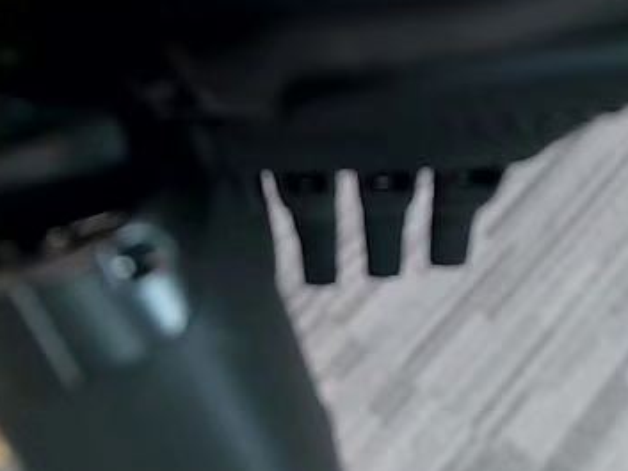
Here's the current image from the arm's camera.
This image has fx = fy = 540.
- measured depth of pixel (212, 447): 0.073 m
- measured depth of pixel (593, 151): 0.725 m
- measured depth of pixel (144, 340): 0.066 m
